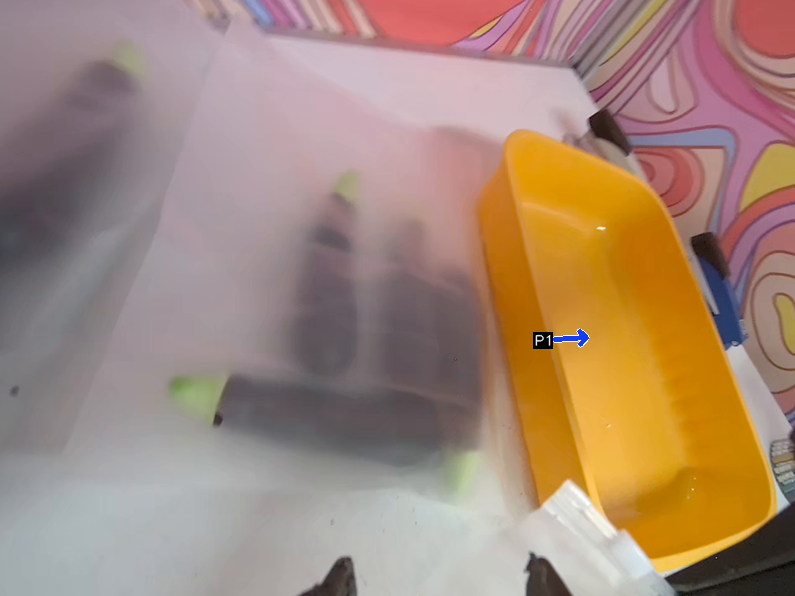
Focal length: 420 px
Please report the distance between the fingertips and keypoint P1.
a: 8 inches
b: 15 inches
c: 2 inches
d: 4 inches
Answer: b
